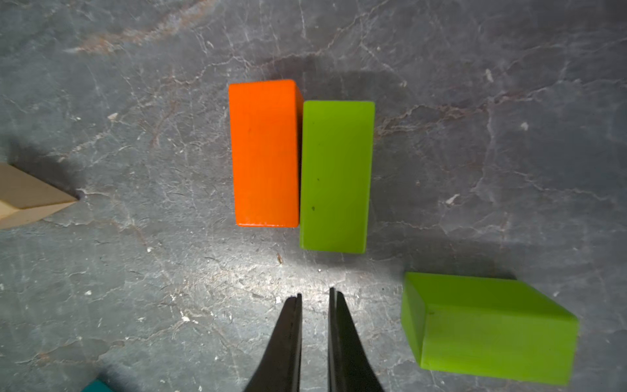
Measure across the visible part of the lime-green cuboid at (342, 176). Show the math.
Physical span ≈ 3.0 cm
Edge pixels: (301, 175), (370, 177)
Span in pixels = √((370 − 301)² + (177 − 175)²) = 69 px
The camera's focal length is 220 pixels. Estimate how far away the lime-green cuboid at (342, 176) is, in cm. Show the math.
Distance from the camera = focal length × physical span / span in pixels = 220 × 3.0 / 69 = 9.6 cm
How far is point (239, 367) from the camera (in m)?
0.145
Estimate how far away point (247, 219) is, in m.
0.101
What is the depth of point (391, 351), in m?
0.133
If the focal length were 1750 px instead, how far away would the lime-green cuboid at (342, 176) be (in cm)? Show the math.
Distance from the camera = focal length × physical span / span in pixels = 1750 × 3.0 / 69 = 76.1 cm
